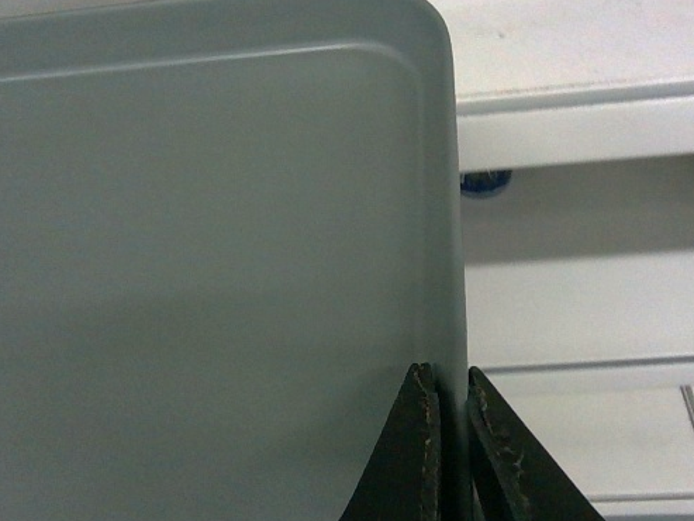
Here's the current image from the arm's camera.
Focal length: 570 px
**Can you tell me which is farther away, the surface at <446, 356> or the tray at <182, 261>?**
The tray at <182, 261>.

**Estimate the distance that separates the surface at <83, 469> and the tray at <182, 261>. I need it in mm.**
48 mm.

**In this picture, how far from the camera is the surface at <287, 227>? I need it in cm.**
13.5 cm.

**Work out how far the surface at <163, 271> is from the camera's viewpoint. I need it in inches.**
5.3 in.

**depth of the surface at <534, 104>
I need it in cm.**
24.2 cm.

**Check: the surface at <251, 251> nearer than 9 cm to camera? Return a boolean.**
False

